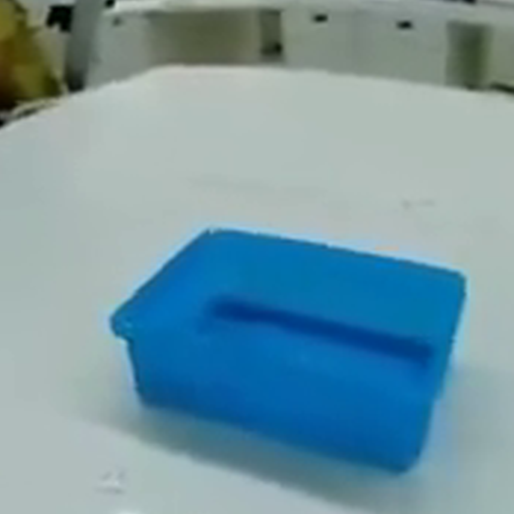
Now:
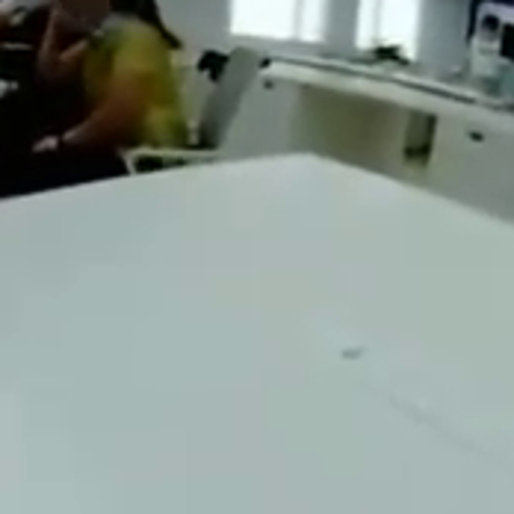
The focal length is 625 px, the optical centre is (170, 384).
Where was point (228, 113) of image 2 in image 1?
[87, 56]
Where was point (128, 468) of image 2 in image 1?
[91, 259]
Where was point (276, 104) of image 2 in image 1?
[128, 37]
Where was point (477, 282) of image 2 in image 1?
[313, 116]
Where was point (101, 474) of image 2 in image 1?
[75, 265]
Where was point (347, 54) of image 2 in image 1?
out of view
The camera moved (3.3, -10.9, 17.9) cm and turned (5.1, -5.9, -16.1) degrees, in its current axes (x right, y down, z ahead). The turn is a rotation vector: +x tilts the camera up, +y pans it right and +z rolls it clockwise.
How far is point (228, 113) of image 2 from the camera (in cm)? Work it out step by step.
Match in image 1: (87, 56)
Lens distortion: too large to triangulate
Depth ~ 188.2 cm
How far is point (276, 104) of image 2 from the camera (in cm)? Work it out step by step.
Match in image 1: (128, 37)
Lens distortion: too large to triangulate
Depth ~ 276.9 cm
